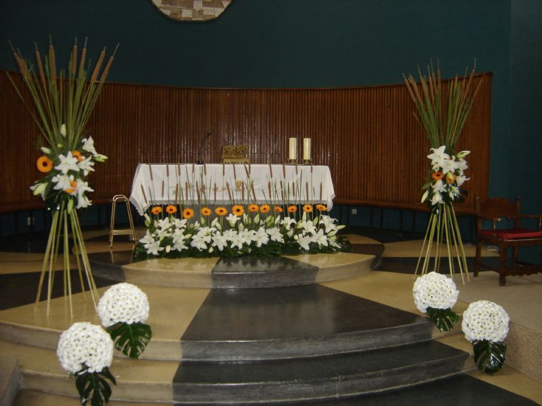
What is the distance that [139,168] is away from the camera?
16.8ft

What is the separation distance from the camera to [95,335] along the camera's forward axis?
8.41 feet

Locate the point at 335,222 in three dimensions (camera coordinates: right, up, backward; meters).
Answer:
(1.04, -0.32, -8.30)

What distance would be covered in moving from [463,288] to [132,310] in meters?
2.70

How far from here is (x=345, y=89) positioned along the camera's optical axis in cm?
816

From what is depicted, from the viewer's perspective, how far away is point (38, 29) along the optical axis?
24.0 ft

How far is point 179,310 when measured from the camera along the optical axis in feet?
11.4

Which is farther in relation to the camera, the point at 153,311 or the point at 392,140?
the point at 392,140

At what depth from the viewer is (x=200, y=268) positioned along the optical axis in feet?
13.8

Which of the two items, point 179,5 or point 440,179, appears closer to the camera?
point 440,179

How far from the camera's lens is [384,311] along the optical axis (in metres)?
3.51

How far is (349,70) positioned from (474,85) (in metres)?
2.05

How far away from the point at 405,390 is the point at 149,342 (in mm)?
1469

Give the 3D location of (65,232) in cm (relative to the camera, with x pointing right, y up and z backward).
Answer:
(-129, -19, -325)

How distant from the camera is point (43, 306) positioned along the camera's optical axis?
352 cm

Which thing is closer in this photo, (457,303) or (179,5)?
(457,303)

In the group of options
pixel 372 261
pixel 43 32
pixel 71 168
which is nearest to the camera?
pixel 71 168

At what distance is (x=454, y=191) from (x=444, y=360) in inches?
61.7

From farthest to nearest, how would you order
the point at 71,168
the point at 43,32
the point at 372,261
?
the point at 43,32 > the point at 372,261 > the point at 71,168

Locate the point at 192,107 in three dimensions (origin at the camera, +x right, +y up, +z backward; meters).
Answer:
(-1.27, 1.54, -8.34)

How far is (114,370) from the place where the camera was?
281 centimetres

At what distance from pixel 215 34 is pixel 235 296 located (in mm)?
5557

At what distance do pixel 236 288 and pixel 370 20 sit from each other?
539 cm
